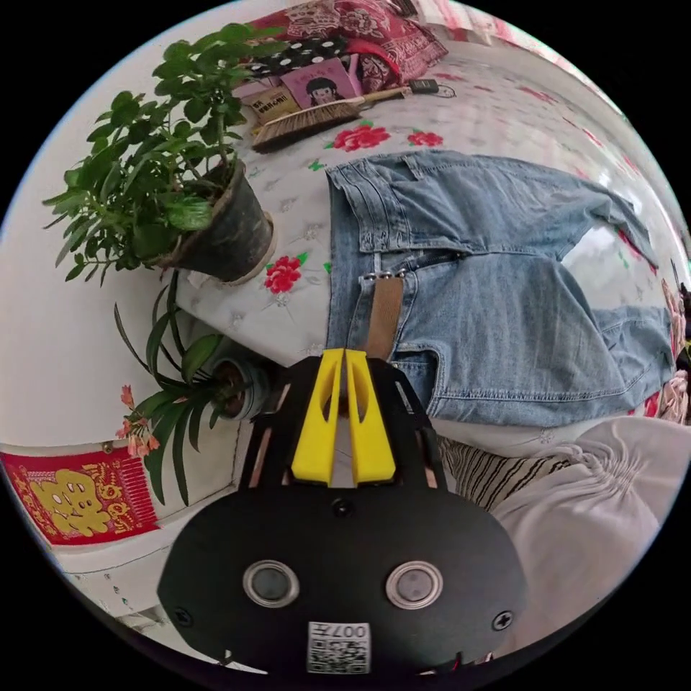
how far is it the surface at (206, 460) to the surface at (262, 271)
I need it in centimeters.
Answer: 171.0 centimeters
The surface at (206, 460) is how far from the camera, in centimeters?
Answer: 130.9 centimeters
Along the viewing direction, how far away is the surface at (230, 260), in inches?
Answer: 14.7 inches
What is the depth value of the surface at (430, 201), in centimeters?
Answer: 31.6 centimeters
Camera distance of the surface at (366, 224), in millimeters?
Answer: 370 millimeters
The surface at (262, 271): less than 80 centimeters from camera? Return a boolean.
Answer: true
